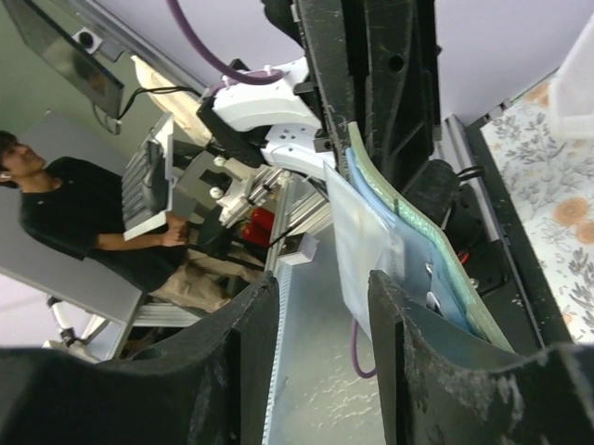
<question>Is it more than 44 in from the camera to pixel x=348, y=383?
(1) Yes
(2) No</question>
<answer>2</answer>
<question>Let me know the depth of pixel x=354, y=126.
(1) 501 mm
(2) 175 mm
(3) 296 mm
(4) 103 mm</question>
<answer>2</answer>
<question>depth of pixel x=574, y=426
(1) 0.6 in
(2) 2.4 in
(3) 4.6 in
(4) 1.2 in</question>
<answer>4</answer>
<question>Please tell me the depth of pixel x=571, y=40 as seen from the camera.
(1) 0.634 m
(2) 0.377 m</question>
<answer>1</answer>
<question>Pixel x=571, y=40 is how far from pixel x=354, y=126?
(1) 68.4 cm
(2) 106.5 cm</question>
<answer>1</answer>
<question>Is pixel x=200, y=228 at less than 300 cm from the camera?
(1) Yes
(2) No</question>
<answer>1</answer>
